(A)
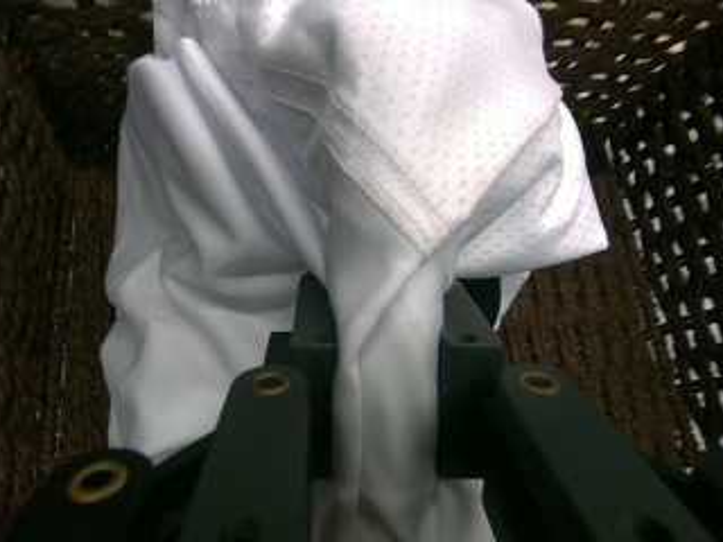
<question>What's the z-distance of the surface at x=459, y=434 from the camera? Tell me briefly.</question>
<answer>Roughly 3.0 inches from the viewpoint.</answer>
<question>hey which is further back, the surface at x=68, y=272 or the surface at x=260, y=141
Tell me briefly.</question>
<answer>The surface at x=68, y=272.</answer>
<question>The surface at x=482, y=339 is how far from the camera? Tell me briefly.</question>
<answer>3.0 inches.</answer>
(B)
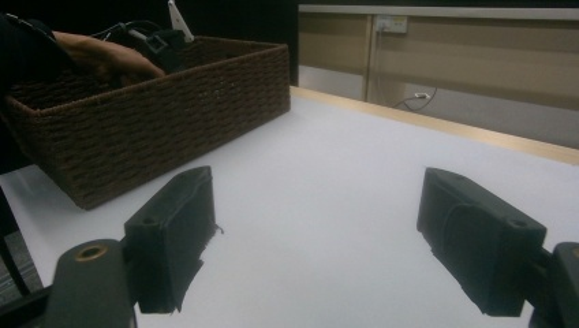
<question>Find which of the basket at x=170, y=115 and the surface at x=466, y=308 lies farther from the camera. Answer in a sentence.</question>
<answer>The basket at x=170, y=115 lies farther out.</answer>
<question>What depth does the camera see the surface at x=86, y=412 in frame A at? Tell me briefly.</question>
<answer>Roughly 6.9 inches from the viewpoint.</answer>
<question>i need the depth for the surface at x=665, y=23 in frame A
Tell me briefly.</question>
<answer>Close to 7.4 inches.</answer>
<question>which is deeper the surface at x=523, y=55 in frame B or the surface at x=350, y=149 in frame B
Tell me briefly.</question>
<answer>The surface at x=523, y=55 in frame B.</answer>
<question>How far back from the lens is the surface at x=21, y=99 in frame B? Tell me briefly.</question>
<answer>Estimated at 18.6 inches.</answer>
